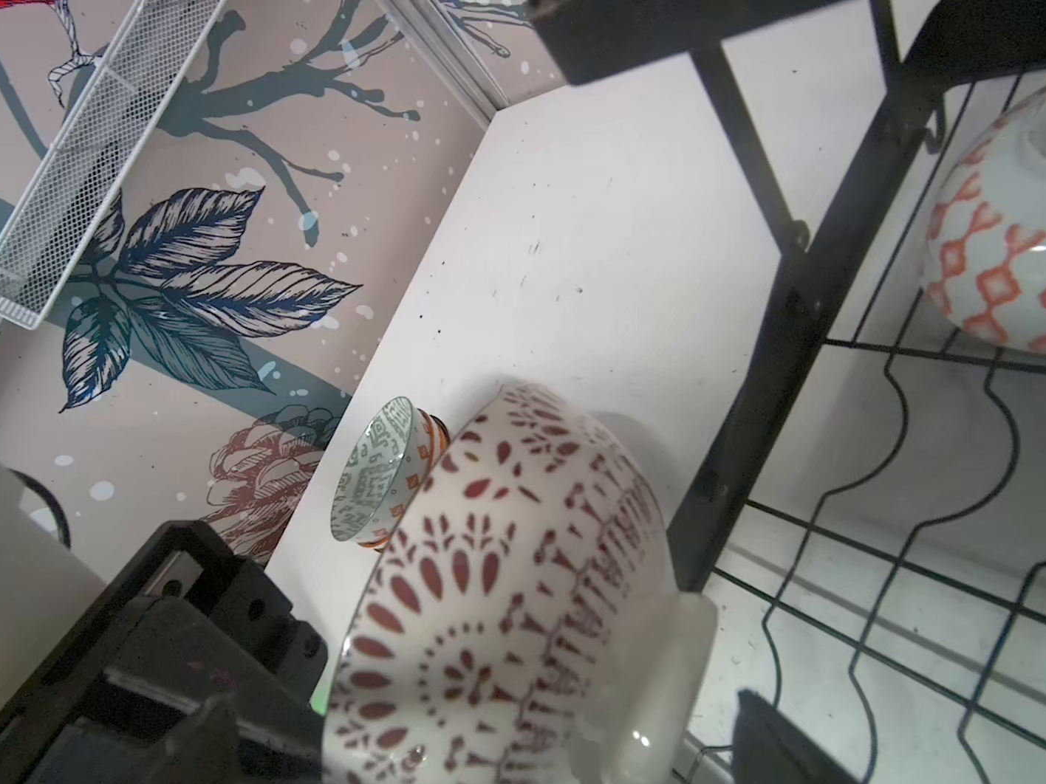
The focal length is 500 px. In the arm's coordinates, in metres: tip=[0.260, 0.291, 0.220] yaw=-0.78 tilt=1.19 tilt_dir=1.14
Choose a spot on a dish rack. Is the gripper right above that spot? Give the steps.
Dish rack: pixel (1022, 730)
Where the gripper would land: (487, 721)
Error right in the picture ≈ 0.083 m
Error up in the picture ≈ 0.009 m
Picture right, in the arm's axes = (cos(yaw), sin(yaw)) = (cos(-0.78), sin(-0.78)) = (0.711, -0.703)
Picture up, in the arm's axes = (-sin(yaw), cos(yaw)) = (0.703, 0.711)
Move = error right × picture right + error up × picture up = 0.083 × (0.711, -0.703) + 0.009 × (0.703, 0.711) = (0.065, -0.052) m
Goal = tip + move = (0.260, 0.291) + (0.065, -0.052) = (0.325, 0.239) m
Length of the move = √(0.065² + (-0.052)²) = 0.083 m
Lined up (within 0.02 m)? 0.083 ≥ 0.02, so no
